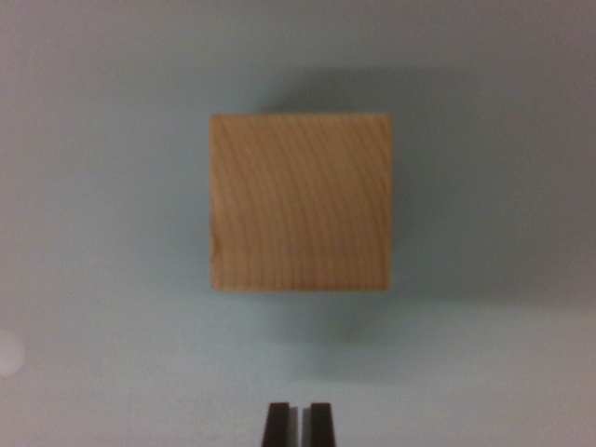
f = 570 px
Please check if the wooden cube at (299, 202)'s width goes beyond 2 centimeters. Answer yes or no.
yes
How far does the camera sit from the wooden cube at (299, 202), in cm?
13.7
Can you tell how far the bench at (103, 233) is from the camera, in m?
0.182
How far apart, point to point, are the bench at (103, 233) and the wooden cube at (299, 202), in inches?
3.1
